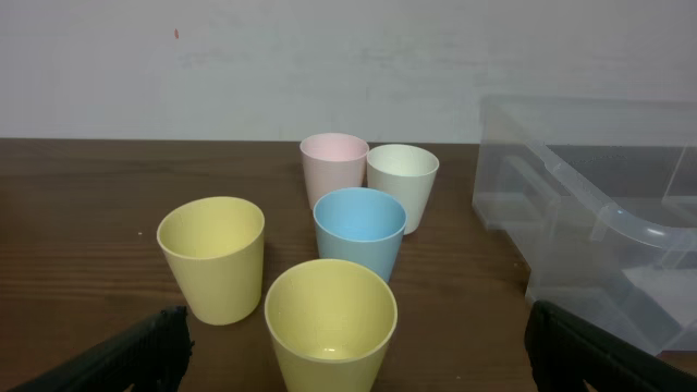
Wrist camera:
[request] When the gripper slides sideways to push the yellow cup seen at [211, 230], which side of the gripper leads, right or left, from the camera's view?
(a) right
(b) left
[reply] b
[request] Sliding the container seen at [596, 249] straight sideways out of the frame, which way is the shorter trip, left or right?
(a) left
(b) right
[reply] b
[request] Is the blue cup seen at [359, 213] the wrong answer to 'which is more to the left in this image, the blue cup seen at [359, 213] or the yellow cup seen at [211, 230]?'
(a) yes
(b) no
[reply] a
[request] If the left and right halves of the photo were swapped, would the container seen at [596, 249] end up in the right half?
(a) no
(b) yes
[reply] a
